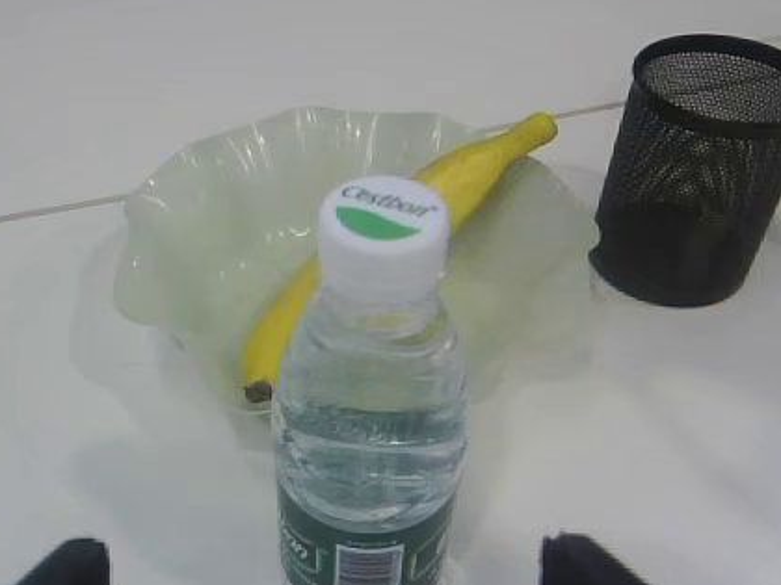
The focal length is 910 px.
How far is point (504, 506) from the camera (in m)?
0.37
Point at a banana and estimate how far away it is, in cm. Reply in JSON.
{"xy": [465, 175], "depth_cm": 43.8}
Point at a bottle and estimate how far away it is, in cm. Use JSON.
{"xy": [370, 403], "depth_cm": 24.5}
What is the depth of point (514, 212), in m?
0.45
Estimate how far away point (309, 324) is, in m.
0.24
